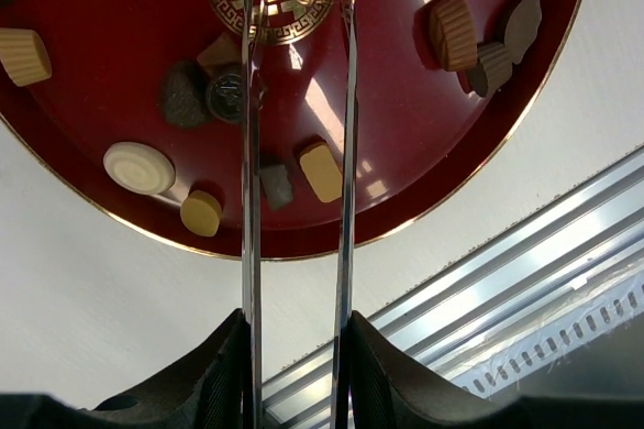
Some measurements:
Input: Would turning the camera to the right make the red plate located at (428, 132) drift toward the edge of the frame?
Output: No.
Input: Which image half, left or right, should the arm drop a lid in so it shares a side with the part of the red plate located at (428, 132)?
Output: Right.
Input: To remove the white disc located at (142, 169) from the shot by discarding one half, left or right, which half goes?
Output: Left.
Input: Pushing the white disc located at (142, 169) rightward: does that bring it nearer the image centre?
Output: Yes.
